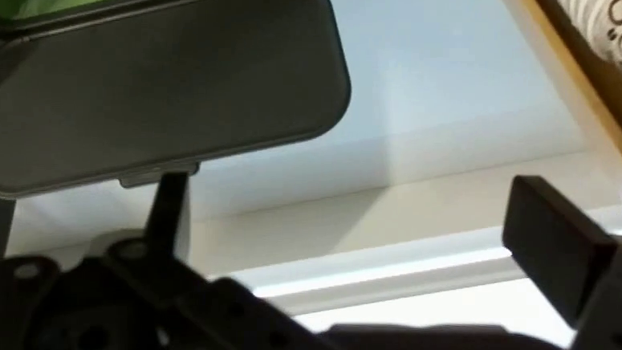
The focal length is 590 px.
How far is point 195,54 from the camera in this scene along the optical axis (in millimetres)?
349

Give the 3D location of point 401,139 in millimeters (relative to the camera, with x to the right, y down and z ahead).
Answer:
(129, -53, 878)

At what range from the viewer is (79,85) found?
0.349 meters

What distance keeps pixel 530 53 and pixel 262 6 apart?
0.518m

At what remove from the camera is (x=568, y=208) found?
143 mm

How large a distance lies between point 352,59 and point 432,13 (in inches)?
4.18

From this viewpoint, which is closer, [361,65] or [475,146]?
[361,65]

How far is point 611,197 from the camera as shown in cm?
94.2

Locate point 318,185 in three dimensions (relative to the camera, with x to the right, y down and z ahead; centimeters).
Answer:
(1.0, 1.6, 94.7)

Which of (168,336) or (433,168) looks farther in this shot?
(433,168)

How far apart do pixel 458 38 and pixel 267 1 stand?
1.410 feet

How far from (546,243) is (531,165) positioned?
871mm

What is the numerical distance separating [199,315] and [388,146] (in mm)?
811

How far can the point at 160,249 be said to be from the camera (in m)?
0.116

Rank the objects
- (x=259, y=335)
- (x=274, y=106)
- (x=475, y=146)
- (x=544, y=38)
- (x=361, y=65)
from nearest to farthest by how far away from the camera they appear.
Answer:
(x=259, y=335) → (x=274, y=106) → (x=544, y=38) → (x=361, y=65) → (x=475, y=146)

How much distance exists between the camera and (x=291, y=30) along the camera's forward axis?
1.144 feet

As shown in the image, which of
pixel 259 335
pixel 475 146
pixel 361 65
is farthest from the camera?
pixel 475 146

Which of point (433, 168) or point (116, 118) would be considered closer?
point (116, 118)

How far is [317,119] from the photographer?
0.329 meters

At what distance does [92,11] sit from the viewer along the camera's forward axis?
1.204 feet

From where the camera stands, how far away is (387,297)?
96.9 centimetres

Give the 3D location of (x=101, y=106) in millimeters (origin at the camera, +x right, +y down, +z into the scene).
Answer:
(-127, -41, 343)

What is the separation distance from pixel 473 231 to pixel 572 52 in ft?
1.969
